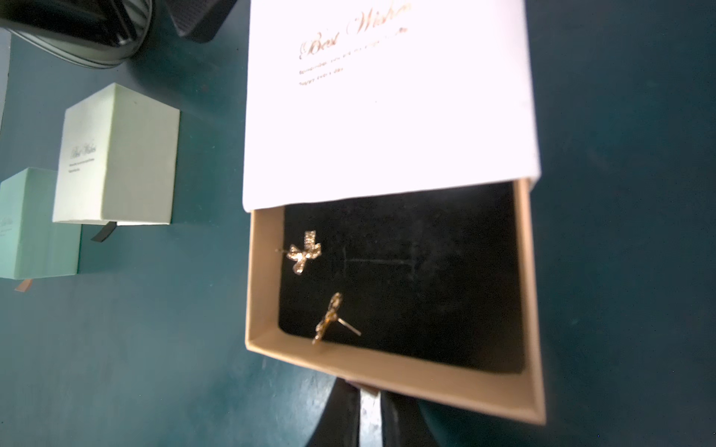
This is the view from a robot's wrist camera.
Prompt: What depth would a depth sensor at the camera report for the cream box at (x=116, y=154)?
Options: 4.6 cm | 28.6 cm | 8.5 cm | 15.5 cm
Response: 15.5 cm

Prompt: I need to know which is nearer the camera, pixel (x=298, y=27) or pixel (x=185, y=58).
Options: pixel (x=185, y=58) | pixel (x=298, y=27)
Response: pixel (x=298, y=27)

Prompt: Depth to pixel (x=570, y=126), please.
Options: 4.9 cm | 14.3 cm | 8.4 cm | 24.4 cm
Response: 8.4 cm

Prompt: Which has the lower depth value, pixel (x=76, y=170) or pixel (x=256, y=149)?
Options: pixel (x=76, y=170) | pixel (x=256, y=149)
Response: pixel (x=256, y=149)

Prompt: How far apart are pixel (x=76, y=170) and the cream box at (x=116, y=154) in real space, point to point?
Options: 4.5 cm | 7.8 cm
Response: 4.5 cm

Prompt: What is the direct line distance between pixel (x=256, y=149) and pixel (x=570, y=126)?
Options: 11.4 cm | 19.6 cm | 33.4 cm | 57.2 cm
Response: 11.4 cm

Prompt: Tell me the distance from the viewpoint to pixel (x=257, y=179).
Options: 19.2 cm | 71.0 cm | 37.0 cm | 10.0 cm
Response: 10.0 cm

